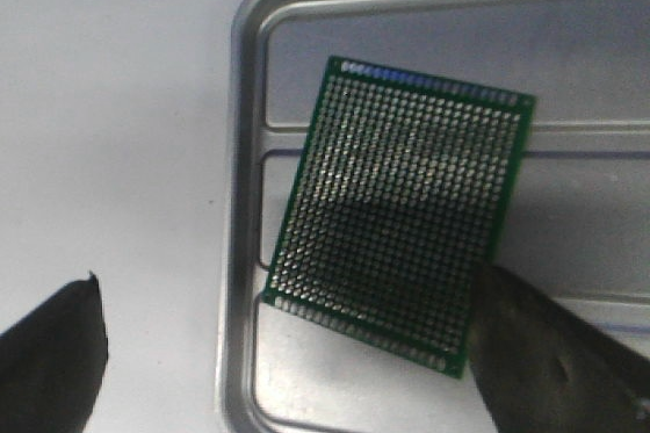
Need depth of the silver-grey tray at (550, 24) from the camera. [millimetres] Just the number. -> 161
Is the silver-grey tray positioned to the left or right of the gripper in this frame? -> right
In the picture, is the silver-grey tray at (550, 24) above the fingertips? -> yes
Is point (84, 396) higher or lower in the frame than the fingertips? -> lower
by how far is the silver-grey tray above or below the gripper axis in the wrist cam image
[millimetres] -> up: 50
